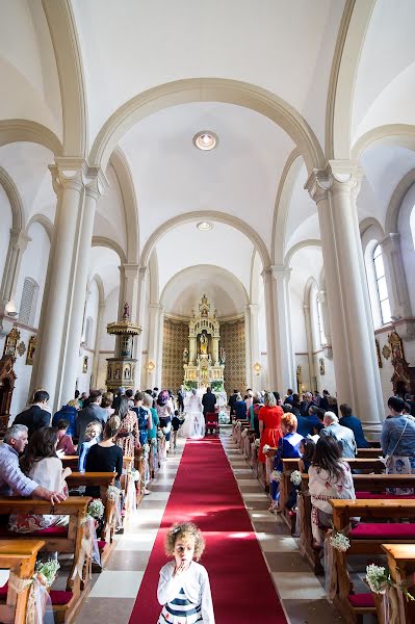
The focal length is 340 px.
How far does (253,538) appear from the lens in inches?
138

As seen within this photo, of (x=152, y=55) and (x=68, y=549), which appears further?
(x=152, y=55)

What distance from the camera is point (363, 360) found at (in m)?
5.64

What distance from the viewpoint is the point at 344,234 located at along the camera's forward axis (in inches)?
246

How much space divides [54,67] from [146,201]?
5.89 metres

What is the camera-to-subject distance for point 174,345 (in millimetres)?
21562

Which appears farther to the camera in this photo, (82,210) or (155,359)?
(155,359)

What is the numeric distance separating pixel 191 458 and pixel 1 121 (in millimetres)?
8803

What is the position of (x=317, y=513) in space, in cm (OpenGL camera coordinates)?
(92, -168, -281)

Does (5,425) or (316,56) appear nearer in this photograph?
(316,56)

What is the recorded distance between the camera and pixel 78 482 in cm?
306

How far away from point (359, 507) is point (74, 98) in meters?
7.96

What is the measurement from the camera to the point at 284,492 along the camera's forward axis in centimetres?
405

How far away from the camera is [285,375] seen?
11109mm

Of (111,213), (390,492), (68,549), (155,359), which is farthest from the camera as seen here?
(155,359)

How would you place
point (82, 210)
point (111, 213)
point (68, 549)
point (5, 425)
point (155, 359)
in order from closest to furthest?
1. point (68, 549)
2. point (82, 210)
3. point (5, 425)
4. point (111, 213)
5. point (155, 359)

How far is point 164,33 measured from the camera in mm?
6828

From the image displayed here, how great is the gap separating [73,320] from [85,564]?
421cm

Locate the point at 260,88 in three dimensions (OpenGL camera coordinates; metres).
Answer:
(1.20, 5.05, -7.61)

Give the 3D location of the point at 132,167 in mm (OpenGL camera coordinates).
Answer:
(-2452, 4716, -11000)

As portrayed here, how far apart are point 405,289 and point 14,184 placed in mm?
12682

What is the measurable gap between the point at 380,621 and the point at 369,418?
12.6 ft

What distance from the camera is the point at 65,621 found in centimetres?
213
